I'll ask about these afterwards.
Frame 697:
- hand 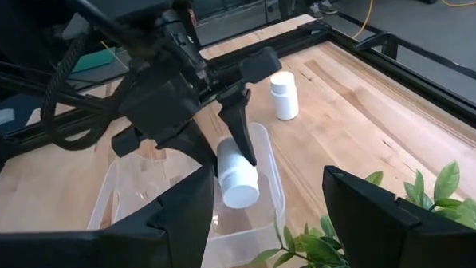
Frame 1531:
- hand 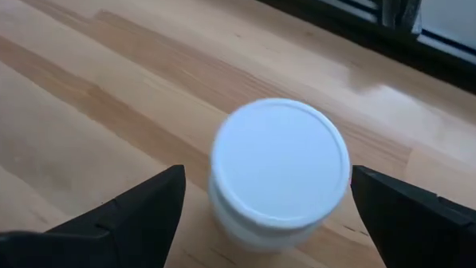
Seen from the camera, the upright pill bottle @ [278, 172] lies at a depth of 6.7 centimeters.
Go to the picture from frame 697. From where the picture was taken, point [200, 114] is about 49.5 centimeters away.
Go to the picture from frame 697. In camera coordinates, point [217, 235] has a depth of 30.8 centimeters.
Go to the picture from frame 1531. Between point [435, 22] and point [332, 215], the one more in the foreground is point [332, 215].
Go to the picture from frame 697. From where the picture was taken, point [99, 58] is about 298.5 centimeters away.
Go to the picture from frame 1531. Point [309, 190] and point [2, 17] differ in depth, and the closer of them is point [309, 190].
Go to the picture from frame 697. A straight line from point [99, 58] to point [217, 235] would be 325.0 centimeters long.
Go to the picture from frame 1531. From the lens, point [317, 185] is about 6.6 centimeters away.
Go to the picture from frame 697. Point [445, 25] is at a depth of 223.1 centimeters.
